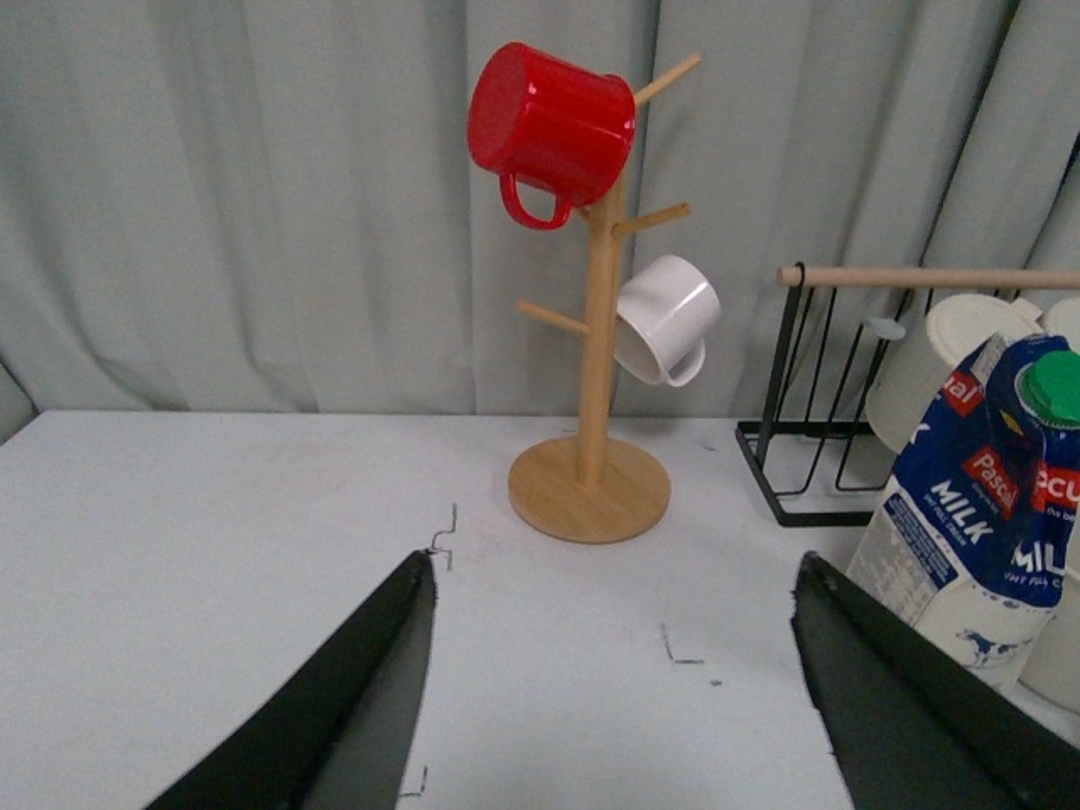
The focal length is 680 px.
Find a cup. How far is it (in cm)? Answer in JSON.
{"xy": [669, 304], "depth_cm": 45.8}
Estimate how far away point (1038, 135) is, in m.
0.469
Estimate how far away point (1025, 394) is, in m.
0.285
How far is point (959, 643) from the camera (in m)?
0.319
